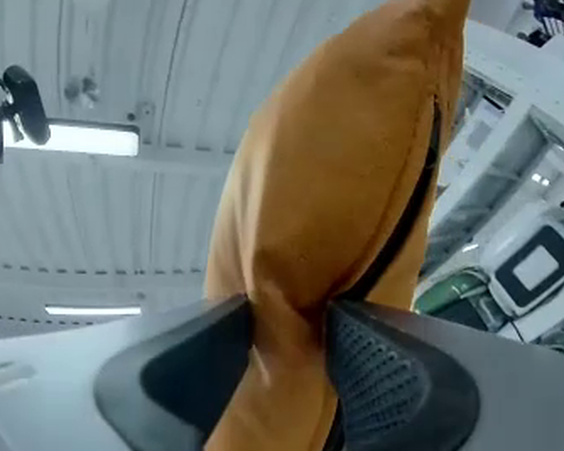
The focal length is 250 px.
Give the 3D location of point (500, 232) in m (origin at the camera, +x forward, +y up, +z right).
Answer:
(0.665, -0.052, 0.687)

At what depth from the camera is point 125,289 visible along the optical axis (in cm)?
306.8

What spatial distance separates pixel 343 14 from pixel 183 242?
108.23 inches

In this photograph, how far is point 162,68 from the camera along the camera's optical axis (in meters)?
1.347

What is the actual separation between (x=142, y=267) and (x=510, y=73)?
3.554 m

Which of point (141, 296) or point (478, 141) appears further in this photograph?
point (141, 296)

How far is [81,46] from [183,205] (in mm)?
1612

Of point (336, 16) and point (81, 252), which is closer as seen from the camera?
point (336, 16)

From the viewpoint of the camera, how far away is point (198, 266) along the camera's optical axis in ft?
10.979

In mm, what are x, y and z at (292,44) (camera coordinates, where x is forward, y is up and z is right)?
(1483, 1251, 75)

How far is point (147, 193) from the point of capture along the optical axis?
2141 mm

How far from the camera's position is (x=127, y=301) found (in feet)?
10.935

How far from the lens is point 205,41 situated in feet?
4.258

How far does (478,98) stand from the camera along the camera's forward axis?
0.984 meters

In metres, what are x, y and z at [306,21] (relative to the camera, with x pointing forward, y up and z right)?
(1.366, 1.371, 0.166)

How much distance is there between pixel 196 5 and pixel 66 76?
0.959 m

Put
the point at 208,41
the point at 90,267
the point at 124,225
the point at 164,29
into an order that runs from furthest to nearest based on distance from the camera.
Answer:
the point at 90,267
the point at 124,225
the point at 208,41
the point at 164,29

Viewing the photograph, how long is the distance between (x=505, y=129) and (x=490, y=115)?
676 millimetres

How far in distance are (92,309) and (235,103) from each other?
3337 millimetres

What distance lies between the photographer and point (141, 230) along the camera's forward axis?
8.130 ft

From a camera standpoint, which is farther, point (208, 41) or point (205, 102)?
point (205, 102)

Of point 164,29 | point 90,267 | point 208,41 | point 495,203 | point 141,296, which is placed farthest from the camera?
point 141,296

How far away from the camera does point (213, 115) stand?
1.748 meters
